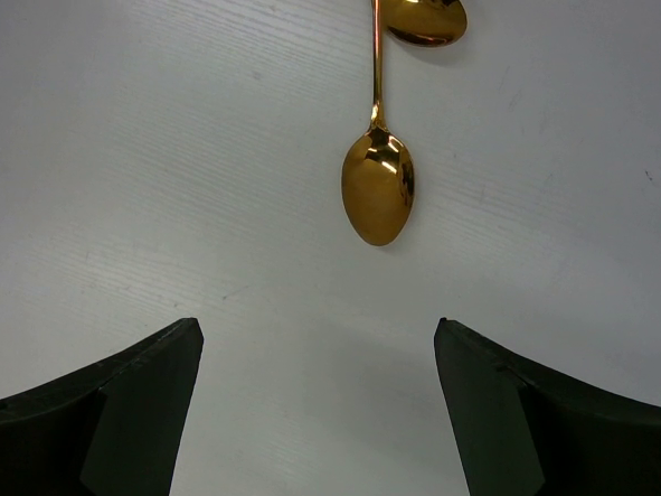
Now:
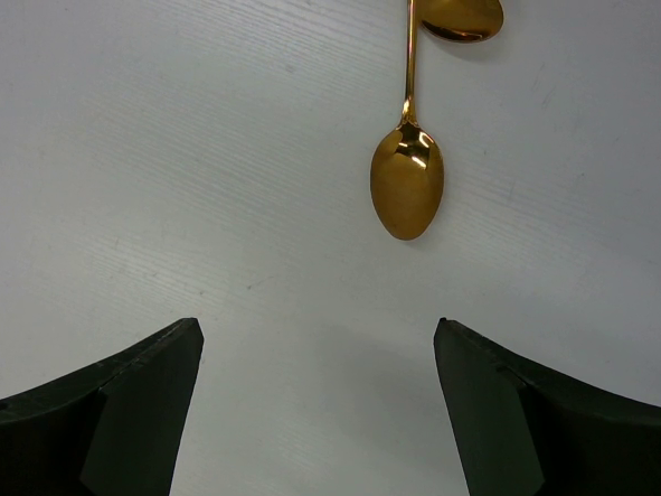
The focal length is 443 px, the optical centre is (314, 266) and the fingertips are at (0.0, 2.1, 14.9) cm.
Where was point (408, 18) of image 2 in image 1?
[374, 23]
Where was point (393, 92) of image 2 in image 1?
[361, 97]
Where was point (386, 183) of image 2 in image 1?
[357, 188]
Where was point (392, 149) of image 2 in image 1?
[362, 155]
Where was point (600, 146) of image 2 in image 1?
[567, 146]
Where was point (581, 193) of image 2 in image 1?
[550, 193]
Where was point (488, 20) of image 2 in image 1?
[451, 24]
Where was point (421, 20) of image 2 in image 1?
[386, 25]
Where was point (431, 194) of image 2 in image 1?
[402, 199]
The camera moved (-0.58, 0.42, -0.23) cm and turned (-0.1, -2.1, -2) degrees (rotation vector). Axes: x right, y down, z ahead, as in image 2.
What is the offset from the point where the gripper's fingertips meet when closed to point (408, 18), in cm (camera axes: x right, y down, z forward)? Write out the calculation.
In image 1: (374, 23)
Lens distortion: small
With the camera's turn undone = (374, 23) rotated by (0.1, 2.1, 2) degrees = (399, 23)
Disparity in x = 399 - 408 = -9 px, too small to triangulate
Depth by eye ≈ 24.6 cm
Right of the camera ≈ 5.3 cm
Down from the camera ≈ -14.0 cm
From the fingertips = (right, down, depth) - fingertips = (5.3, -14.0, 24.6) - (0.0, 2.1, 14.9) = (5.3, -16.1, 9.7) cm
If I closed now, would that point be between the fingertips? no
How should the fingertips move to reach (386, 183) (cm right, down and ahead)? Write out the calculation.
In image 1: (357, 188)
Lens distortion: small
With the camera's turn undone = (357, 188) rotated by (0.1, 2.1, 2) degrees = (376, 189)
Disparity in x = 376 - 386 = -10 px
Pixels from centre = 376 - 314 = 62 px
Depth = (focal length × move right - pixels from centre × move ahead) / disparity = (443 × (-0.58) - 62 × (-0.23)) / (-10) = (-256.94 - (-14.26)) / (-10) = -242.68 / (-10) = 24.3 cm
Right of the camera = (x - centre x) × depth / focal length = (386 - 314) × 24.3 / 443 = 3.9 cm
Down from the camera = (y - centre y) × depth / focal length = (183 - 266) × 24.3 / 443 = -4.6 cm
From the fingertips = (right, down, depth) - fingertips = (3.9, -4.6, 24.3) - (0.0, 2.1, 14.9) = (3.9, -6.7, 9.4) cm
If I closed now, would that point be between the fingertips? no
